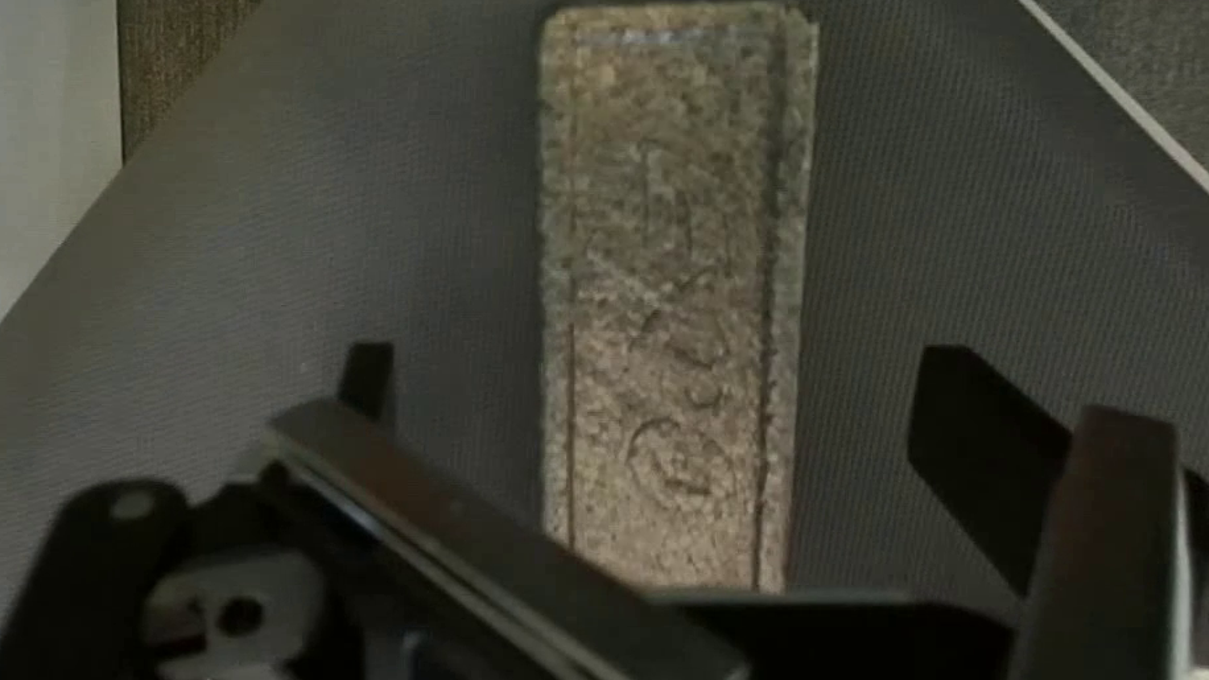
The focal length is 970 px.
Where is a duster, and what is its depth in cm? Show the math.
Location: (677, 264)
Edge pixels: (541, 295), (800, 295)
Span in pixels = 800 - 541 = 259 px
True span ~ 5.7 cm
Distance from the camera = focal length * true span / span in pixels = 970 * 5.7 / 259 = 21.3 cm
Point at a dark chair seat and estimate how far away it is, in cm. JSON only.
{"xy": [367, 196], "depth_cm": 22.0}
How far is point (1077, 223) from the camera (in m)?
0.21
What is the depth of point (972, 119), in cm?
21.1
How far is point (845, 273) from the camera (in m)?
0.22
